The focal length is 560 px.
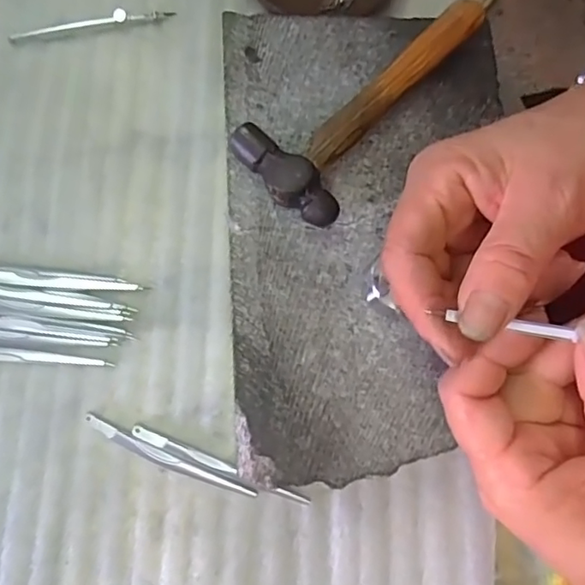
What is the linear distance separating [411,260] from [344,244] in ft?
0.254

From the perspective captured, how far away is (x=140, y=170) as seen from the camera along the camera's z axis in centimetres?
34.1

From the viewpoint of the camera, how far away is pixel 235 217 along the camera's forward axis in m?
0.284

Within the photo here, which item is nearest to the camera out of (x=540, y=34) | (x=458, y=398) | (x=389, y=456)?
(x=458, y=398)

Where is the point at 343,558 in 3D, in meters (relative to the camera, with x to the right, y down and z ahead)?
(0.027, 0.141, 0.316)

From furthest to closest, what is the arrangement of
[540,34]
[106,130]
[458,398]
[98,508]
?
[540,34] → [106,130] → [98,508] → [458,398]

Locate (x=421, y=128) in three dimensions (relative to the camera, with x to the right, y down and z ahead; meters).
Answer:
(0.069, -0.088, 0.302)

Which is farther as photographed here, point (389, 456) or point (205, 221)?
point (205, 221)

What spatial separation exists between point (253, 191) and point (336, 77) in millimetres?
80

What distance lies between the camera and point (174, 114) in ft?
1.152

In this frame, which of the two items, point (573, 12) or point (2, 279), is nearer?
point (2, 279)

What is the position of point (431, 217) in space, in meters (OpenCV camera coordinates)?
(0.052, -0.029, 0.214)

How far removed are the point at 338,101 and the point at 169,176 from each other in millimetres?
115

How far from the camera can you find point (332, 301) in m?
0.281

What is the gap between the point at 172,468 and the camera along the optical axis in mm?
314

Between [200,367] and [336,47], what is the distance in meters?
0.196

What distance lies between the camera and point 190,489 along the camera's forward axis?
31.6 centimetres

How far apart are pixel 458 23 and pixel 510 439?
0.703 ft

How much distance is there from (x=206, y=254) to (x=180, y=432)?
10.3 cm

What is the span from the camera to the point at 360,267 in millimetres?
285

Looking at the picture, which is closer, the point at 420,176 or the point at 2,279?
the point at 420,176

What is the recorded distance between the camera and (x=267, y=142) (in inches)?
10.76

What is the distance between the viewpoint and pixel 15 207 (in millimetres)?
328
